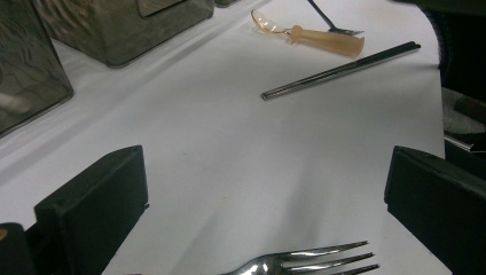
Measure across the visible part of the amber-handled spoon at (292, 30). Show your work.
Real span ≈ 12.5 cm
Edge pixels: (254, 20), (361, 48)
Span in the image = √((361 - 254)² + (48 - 20)²) = 111 px
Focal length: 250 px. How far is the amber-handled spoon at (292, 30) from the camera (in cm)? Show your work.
Distance = focal length × real span / span in the image = 250 × 12.5 / 111 = 28.2 cm
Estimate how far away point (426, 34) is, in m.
0.338
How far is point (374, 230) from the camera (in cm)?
13.9
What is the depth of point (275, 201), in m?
0.144
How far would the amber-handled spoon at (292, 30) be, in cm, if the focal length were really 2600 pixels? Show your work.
Distance = focal length × real span / span in the image = 2600 × 12.5 / 111 = 292.8 cm
